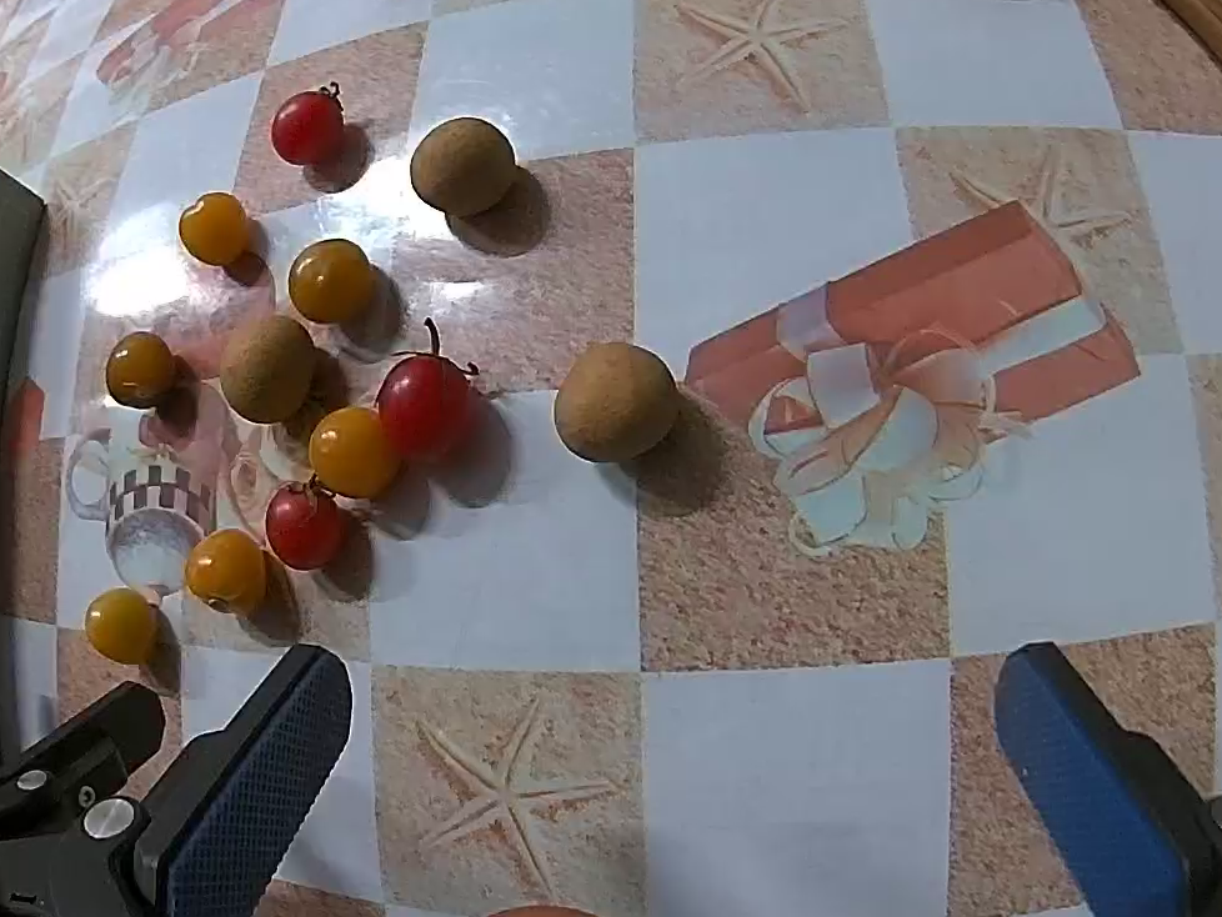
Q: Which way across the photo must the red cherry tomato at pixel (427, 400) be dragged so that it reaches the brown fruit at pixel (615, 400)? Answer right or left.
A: right
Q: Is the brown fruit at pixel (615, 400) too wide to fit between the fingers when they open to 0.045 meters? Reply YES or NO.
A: NO
